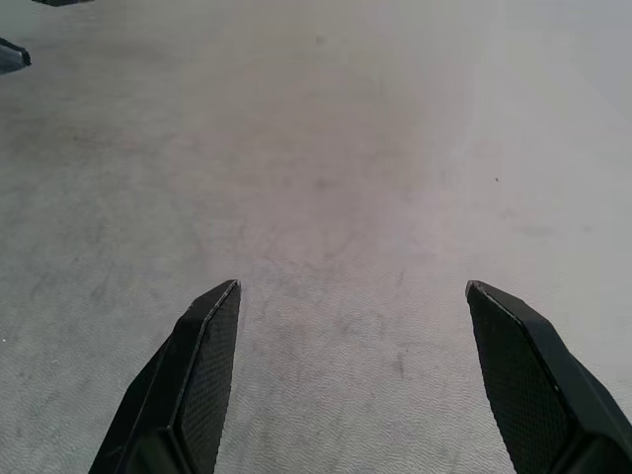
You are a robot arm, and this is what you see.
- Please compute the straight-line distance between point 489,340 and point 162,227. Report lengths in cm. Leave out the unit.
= 14.0
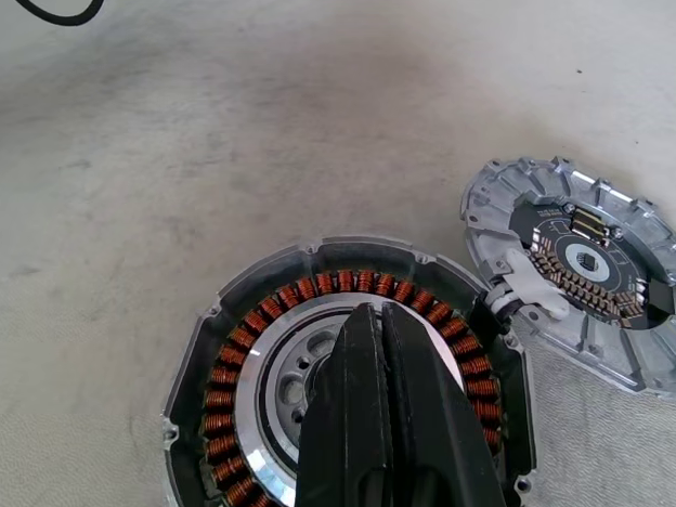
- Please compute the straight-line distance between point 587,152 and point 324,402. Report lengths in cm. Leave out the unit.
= 16.3
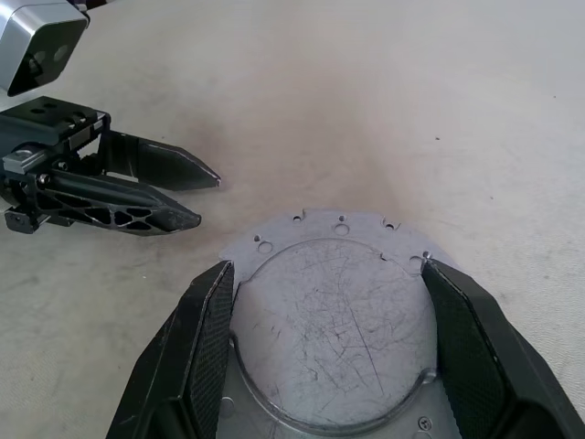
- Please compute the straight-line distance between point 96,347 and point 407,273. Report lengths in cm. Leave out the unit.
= 13.8
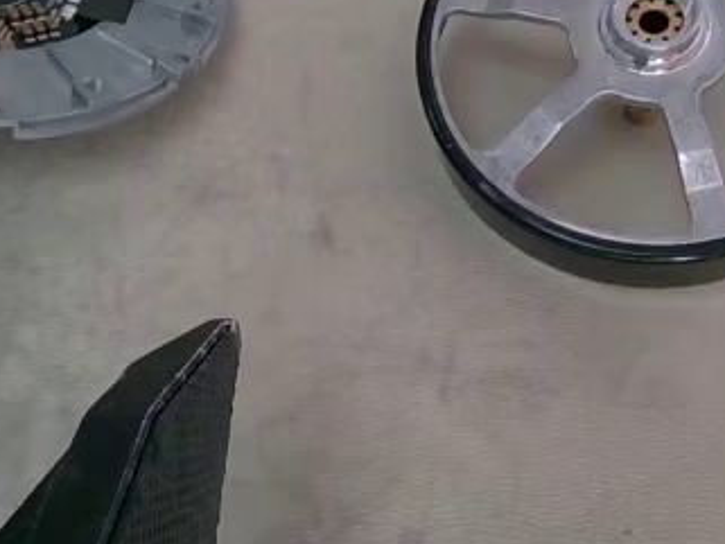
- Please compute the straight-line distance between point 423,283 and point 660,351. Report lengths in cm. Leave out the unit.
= 4.4
